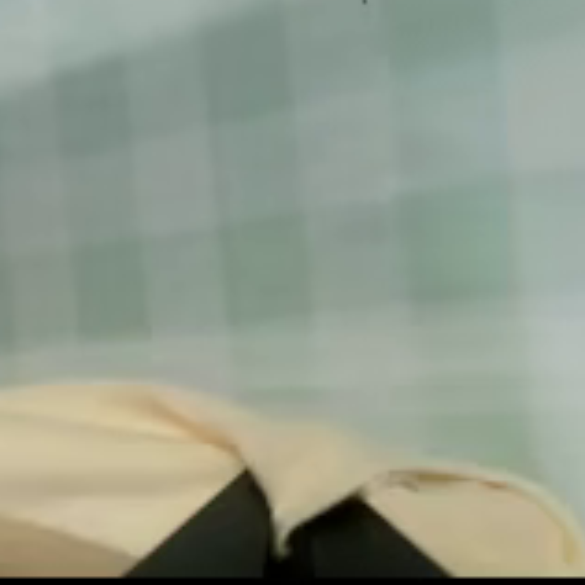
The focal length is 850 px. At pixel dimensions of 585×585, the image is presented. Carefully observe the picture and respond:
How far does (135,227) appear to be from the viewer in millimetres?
375

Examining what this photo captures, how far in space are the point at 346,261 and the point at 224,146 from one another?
7.4 centimetres

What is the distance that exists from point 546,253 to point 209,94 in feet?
0.507

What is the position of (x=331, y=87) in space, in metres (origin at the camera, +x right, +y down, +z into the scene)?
(0.015, -0.080, 0.331)

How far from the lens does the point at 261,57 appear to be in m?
0.346

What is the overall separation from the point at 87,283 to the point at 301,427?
12.4 centimetres

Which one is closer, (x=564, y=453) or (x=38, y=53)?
(x=564, y=453)

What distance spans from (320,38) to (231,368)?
0.448 ft

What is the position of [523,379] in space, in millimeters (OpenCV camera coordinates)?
(80, 30, 295)

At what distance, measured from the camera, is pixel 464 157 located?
0.306m

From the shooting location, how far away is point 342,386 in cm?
32.7

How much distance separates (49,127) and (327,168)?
0.148 meters

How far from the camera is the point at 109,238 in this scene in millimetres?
381

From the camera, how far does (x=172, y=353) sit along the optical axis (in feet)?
1.196

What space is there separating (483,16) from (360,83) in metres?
0.050

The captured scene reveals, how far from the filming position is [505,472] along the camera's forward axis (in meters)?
0.300

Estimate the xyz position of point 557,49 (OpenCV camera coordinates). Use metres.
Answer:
(0.090, -0.082, 0.292)

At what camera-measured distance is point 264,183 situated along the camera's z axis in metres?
0.344

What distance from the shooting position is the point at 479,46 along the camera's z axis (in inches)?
11.99
